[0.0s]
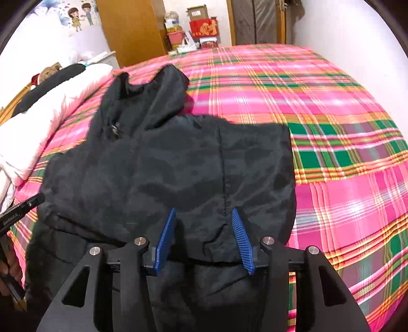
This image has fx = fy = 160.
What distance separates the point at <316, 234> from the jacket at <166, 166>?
About 20.5 cm
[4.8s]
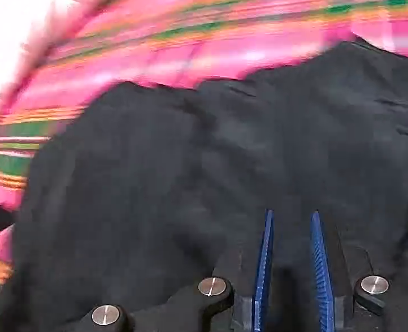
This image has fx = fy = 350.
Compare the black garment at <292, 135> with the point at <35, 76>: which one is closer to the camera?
The black garment at <292, 135>
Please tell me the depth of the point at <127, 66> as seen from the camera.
About 53.3 cm
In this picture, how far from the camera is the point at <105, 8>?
About 84.1 cm
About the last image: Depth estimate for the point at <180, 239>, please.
About 18.1 cm
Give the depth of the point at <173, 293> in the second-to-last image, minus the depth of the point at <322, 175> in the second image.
-4.8 cm
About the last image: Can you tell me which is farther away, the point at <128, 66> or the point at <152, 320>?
The point at <128, 66>
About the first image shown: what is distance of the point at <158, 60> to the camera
About 78.2 cm
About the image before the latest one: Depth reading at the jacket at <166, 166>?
About 17.1 cm
